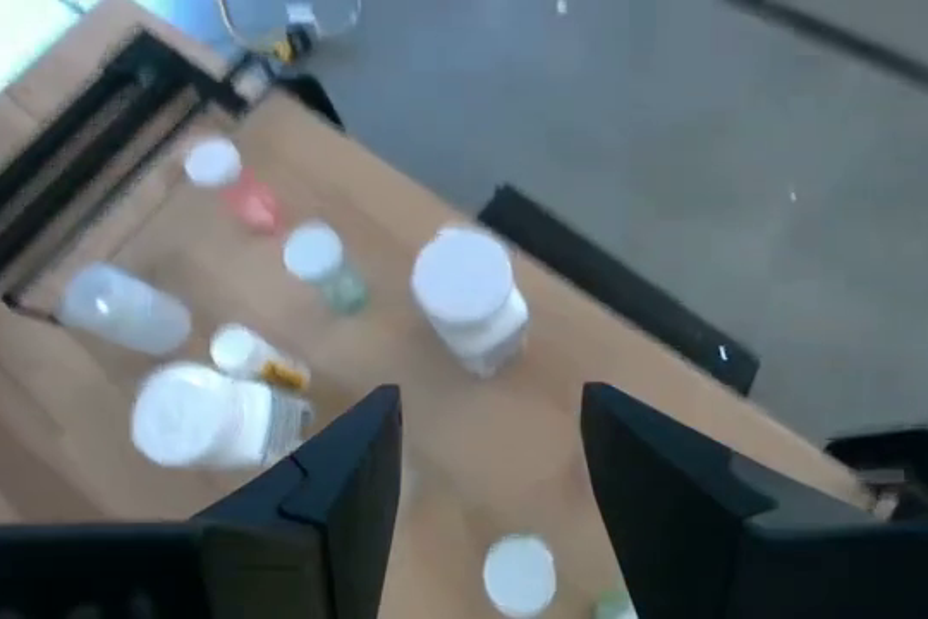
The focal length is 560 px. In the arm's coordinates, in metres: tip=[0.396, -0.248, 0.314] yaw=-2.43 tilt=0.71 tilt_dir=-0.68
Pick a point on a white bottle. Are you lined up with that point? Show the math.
White bottle: pixel (468, 298)
Where the gripper would land if it went straight down: (525, 467)
Error right in the picture ≈ -0.017 m
Error up in the picture ≈ 0.058 m
Picture right, in the arm's axes = (cos(yaw), sin(yaw)) = (cos(-2.43), sin(-2.43)) = (-0.757, -0.653)
Picture up, in the arm's axes = (-sin(yaw), cos(yaw)) = (0.653, -0.757)
Move = error right × picture right + error up × picture up = -0.017 × (-0.757, -0.653) + 0.058 × (0.653, -0.757) = (0.051, -0.033) m
Goal = tip + move = (0.396, -0.248) + (0.051, -0.033) = (0.447, -0.281) m
Distance to move = √(0.051² + (-0.033)²) = 0.061 m
Lined up (within 0.02 m)? 0.061 ≥ 0.02, so no
